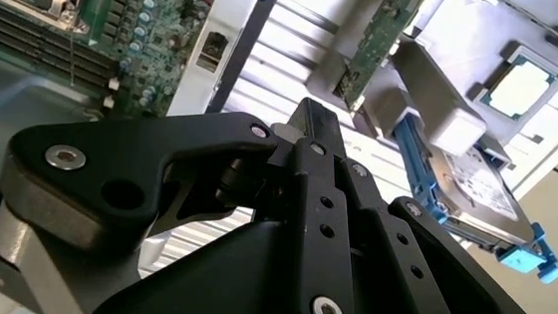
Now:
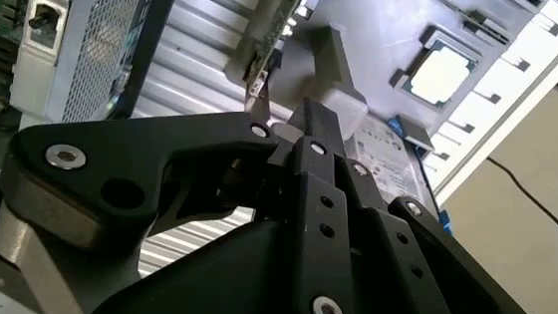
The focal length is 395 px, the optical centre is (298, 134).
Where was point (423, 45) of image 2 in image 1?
[506, 59]
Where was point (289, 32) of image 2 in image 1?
[394, 50]
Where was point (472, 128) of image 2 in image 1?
[541, 139]
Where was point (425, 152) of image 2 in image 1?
[503, 163]
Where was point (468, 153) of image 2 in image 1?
[535, 163]
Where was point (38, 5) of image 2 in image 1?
[210, 33]
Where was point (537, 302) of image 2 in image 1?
[557, 307]
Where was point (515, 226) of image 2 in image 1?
hidden
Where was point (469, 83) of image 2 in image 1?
[547, 96]
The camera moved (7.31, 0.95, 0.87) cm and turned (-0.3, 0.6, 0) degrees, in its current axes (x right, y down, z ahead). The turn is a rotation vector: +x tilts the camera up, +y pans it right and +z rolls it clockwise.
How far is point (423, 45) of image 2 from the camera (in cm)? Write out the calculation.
In image 1: (506, 59)
Lens distortion: small
Corrected for the turn = (506, 59) rotated by (0.3, -0.6, 0) degrees = (501, 57)
Shift in x = 501 − 423 = 78 px
Pixels from centre = 501 − 298 = 203 px
Depth = (focal length × move right − pixels from centre × move ahead) / shift = (395 × 7.31 − 203 × 0.87) / 78 = (2887.45 − 176.61) / 78 = 2710.84 / 78 = 34.8 cm
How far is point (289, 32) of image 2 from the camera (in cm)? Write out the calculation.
In image 1: (394, 50)
Lens distortion: small
Corrected for the turn = (394, 50) rotated by (0.3, -0.6, 0) degrees = (390, 48)
Shift in x = 390 − 289 = 101 px
Pixels from centre = 390 − 298 = 92 px
Depth = (focal length × move right − pixels from centre × move ahead) / shift = (395 × 7.31 − 92 × 0.87) / 101 = (2887.45 − 80.04) / 101 = 2807.41 / 101 = 27.8 cm
